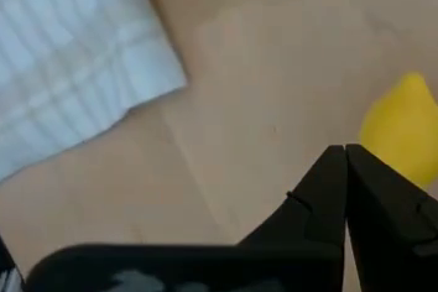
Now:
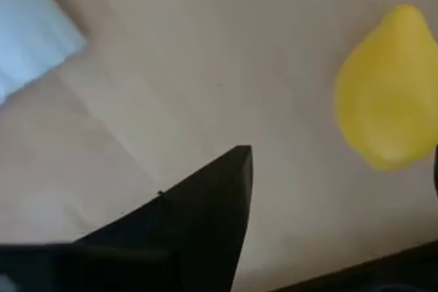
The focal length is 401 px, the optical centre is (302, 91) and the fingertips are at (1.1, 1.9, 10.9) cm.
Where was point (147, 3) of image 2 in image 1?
[235, 61]
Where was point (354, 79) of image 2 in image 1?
[378, 125]
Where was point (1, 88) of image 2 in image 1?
[126, 104]
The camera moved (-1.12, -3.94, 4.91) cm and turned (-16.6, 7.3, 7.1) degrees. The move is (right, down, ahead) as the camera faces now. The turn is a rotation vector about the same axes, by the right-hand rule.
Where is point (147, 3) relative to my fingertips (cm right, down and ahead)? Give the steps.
Same point in image 1: (235, 61)
Lens distortion: small
Corrected for the turn = (235, 61) rotated by (16.6, -7.3, -7.1) degrees = (163, -52)
Parallax in y = -52 - 3 = -55 px
Pixels from centre = -52 - 91 = -143 px
Depth = (focal length * move down - pixels from centre * move ahead) / parallax = (401 * (-3.94) - (-143) * 4.91) / (-55) = (-1579.94 - (-702.13)) / (-55) = -877.81 / (-55) = 16.0 cm
Right of the camera = (x - centre x) * depth / focal length = (147 - 302) * 16.0 / 401 = -6.2 cm
Down from the camera = (y - centre y) * depth / focal length = (3 - 91) * 16.0 / 401 = -3.5 cm
Offset = (right, down, depth) - fingertips = (-6.2, -3.5, 16.0) - (1.1, 1.9, 10.9) = (-7.3, -5.4, 5.1) cm
Between the fingers? no
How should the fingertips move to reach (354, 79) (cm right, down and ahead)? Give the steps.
Same point in image 1: (378, 125)
Lens distortion: small
Corrected for the turn = (378, 125) rotated by (16.6, -7.3, -7.1) degrees = (323, 1)
Parallax in y = 1 - 79 = -78 px
Pixels from centre = 1 - 91 = -90 px
Depth = (focal length * move down - pixels from centre * move ahead) / parallax = (401 * (-3.94) - (-90) * 4.91) / (-78) = (-1579.94 - (-441.9)) / (-78) = -1138.04 / (-78) = 14.6 cm
Right of the camera = (x - centre x) * depth / focal length = (354 - 302) * 14.6 / 401 = 1.9 cm
Down from the camera = (y - centre y) * depth / focal length = (79 - 91) * 14.6 / 401 = -0.4 cm
Offset = (right, down, depth) - fingertips = (1.9, -0.4, 14.6) - (1.1, 1.9, 10.9) = (0.8, -2.3, 3.7) cm
Between the fingers? no
